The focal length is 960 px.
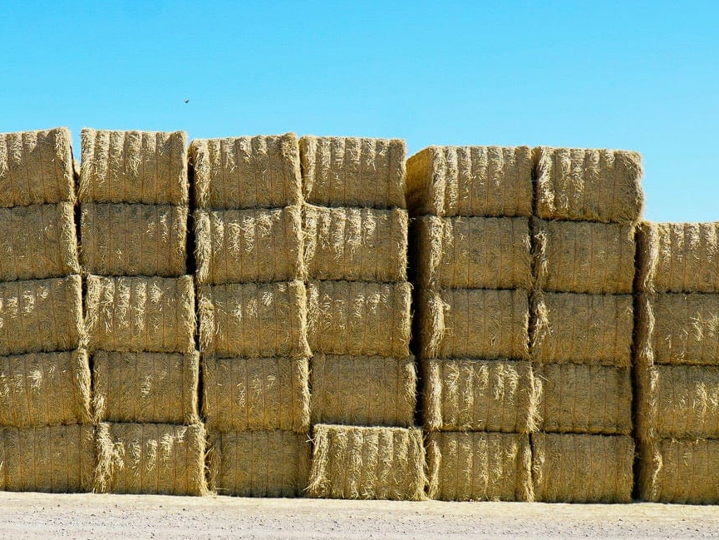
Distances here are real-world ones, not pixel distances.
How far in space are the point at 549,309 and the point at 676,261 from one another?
2.01m

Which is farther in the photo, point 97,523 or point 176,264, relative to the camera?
point 176,264

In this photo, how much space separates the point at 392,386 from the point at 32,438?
17.5ft

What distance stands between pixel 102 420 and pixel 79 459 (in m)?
0.66

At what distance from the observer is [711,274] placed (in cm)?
1544

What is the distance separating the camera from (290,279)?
1402 centimetres

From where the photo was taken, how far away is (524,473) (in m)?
14.4

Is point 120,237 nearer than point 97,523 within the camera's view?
No

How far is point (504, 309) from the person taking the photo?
14.7 metres

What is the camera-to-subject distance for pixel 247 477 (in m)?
13.7

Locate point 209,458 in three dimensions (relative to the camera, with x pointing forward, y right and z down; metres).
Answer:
(13.69, -2.17, 2.75)

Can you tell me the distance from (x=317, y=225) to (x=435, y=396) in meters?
3.02

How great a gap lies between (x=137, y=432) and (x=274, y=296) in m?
2.81

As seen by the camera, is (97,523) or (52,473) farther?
(52,473)

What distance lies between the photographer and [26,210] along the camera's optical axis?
13.5 meters

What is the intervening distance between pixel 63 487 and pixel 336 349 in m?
4.48

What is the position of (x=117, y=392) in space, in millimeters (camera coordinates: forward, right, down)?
(13471, -3495, 1763)

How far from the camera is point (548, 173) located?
48.8ft

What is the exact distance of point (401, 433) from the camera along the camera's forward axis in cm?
1406

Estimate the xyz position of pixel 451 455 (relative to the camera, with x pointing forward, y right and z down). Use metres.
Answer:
(14.27, 1.31, 2.72)

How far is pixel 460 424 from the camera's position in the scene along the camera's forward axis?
14.3 m
